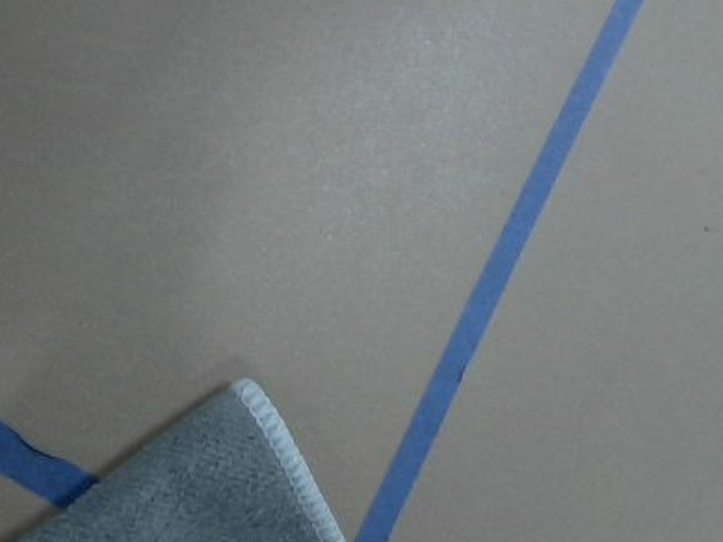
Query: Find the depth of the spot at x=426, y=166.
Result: Roughly 26.7 cm from the viewpoint.
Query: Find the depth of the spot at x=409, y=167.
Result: Roughly 26.3 cm from the viewpoint.
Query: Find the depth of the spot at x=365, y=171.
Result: Roughly 25.5 cm from the viewpoint.
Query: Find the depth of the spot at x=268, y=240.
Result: Roughly 23.8 cm from the viewpoint.
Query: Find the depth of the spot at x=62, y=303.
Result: Roughly 20.7 cm from the viewpoint.
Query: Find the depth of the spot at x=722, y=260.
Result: Roughly 33.4 cm from the viewpoint.
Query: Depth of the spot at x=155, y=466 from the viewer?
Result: I'd say 21.4 cm.
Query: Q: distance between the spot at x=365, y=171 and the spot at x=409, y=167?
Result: It comes to 1.6 cm.
